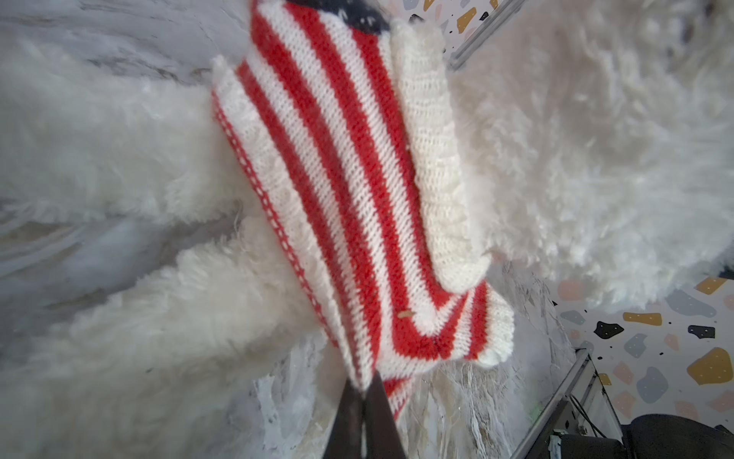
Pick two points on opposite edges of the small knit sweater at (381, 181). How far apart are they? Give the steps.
Real size ≈ 7.2 cm
Edge pixels: (276, 235), (455, 144)
Size in the image = √((455 - 276)² + (235 - 144)²) = 201 px
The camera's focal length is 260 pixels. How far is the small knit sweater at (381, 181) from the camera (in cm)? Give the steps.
Distance from the camera = focal length · real size / size in the image = 260 · 7.2 / 201 = 9.3 cm
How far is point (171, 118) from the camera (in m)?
0.11
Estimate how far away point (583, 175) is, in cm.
8.0
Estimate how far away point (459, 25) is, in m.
0.64
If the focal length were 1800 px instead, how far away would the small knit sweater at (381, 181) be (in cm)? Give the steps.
Distance from the camera = focal length · real size / size in the image = 1800 · 7.2 / 201 = 64.5 cm
